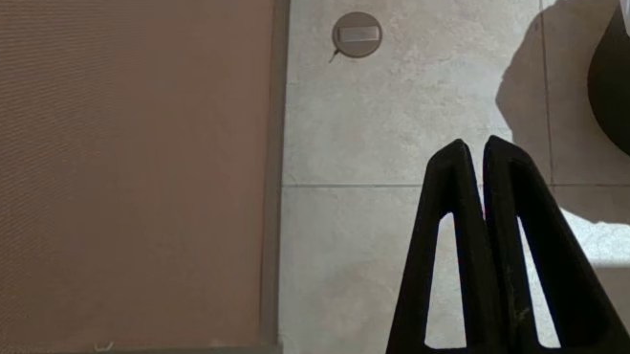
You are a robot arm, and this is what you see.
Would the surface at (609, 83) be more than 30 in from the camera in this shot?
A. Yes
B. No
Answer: B
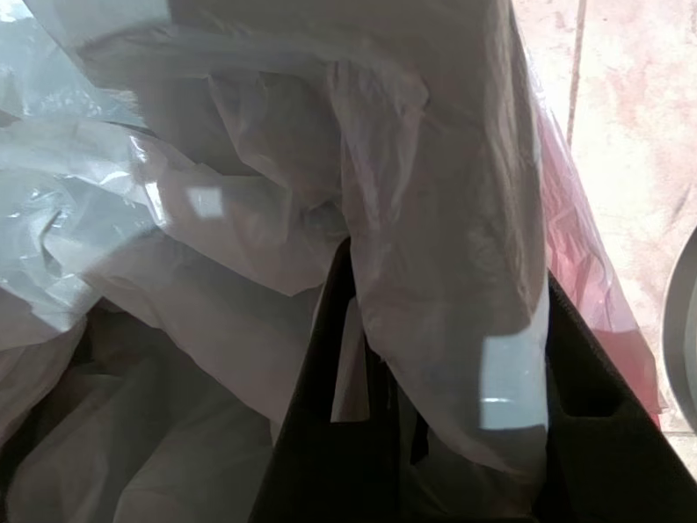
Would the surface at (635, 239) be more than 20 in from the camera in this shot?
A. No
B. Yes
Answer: A
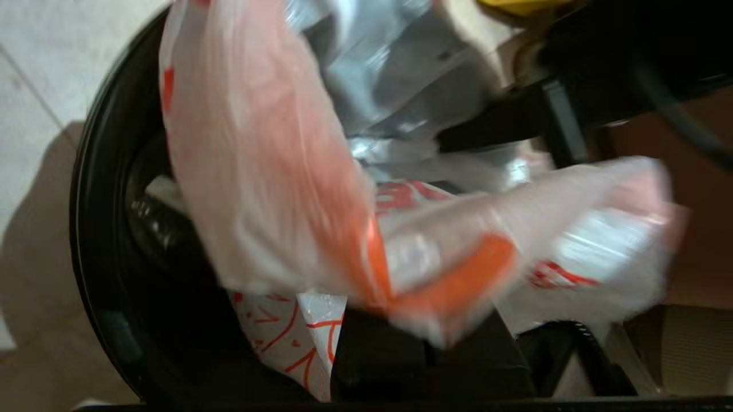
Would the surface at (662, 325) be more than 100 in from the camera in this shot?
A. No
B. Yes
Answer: A
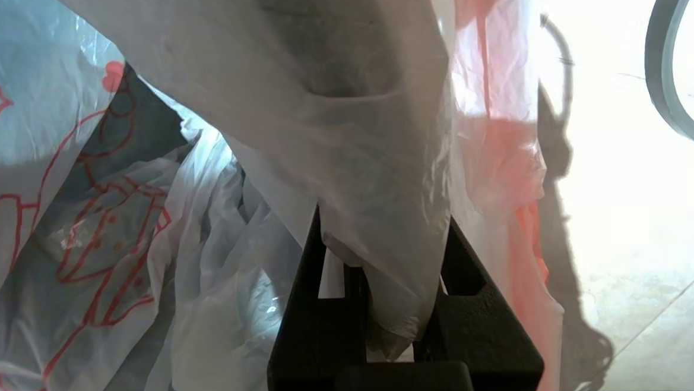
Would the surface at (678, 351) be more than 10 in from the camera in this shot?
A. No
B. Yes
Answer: B
